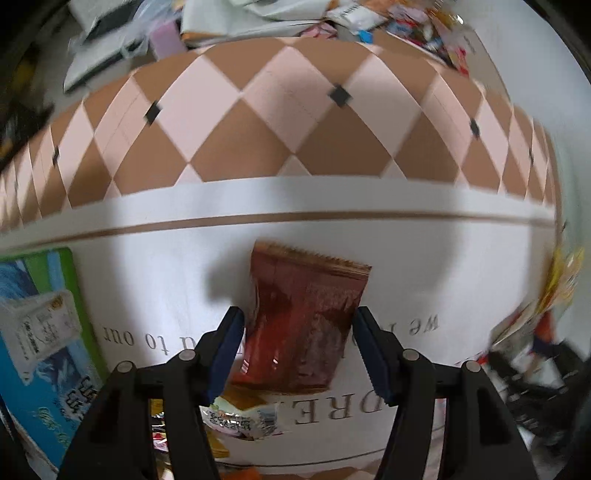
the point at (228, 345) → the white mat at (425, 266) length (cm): 12.2
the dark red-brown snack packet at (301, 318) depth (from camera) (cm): 11.1
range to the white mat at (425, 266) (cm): 12.8
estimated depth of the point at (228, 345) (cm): 9.0
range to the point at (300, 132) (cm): 11.2
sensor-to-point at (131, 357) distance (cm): 11.9
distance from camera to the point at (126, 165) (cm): 10.4
